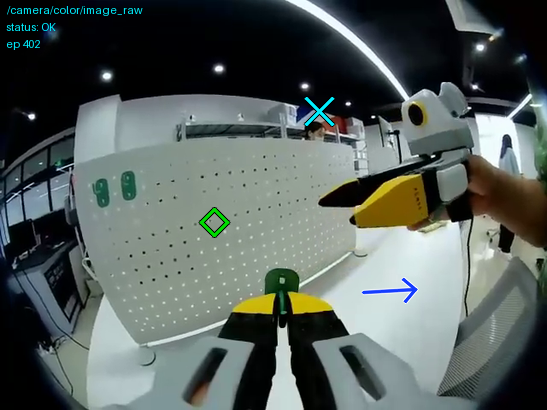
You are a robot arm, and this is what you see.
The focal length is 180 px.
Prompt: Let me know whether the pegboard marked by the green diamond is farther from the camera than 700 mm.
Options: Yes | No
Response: No

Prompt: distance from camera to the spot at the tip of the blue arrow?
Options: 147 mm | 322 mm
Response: 322 mm

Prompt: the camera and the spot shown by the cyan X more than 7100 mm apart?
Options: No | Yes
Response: No

